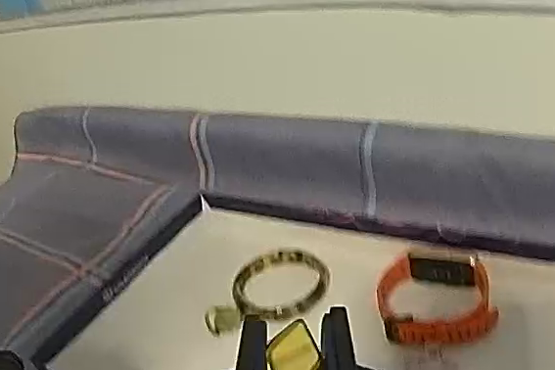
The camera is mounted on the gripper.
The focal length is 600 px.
Q: Is the orange watch too wide to fit between gripper fingers that open to 1 inch? Answer yes or no.
A: yes
Q: answer left or right: which way must the orange watch move to be horizontally centred in the image?
A: left
